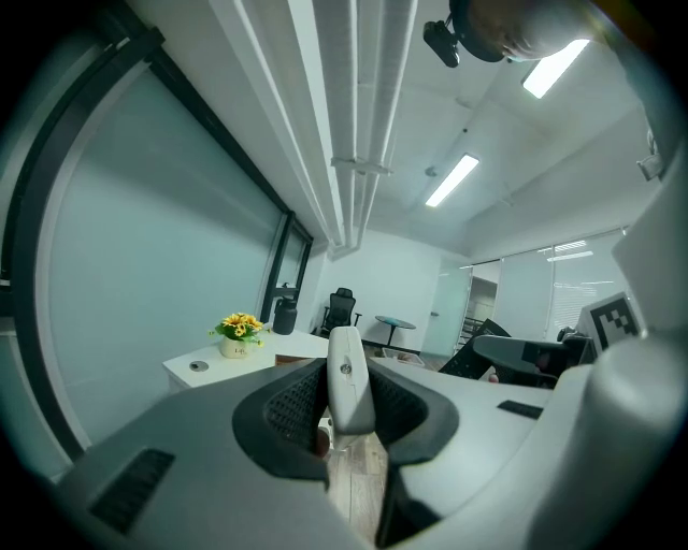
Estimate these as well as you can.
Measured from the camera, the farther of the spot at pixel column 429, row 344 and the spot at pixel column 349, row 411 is the spot at pixel column 429, row 344.
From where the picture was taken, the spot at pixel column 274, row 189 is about 1.24 m away.
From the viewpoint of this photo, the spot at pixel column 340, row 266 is 3.51 m away.
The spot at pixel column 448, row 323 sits 3.23 m from the camera.
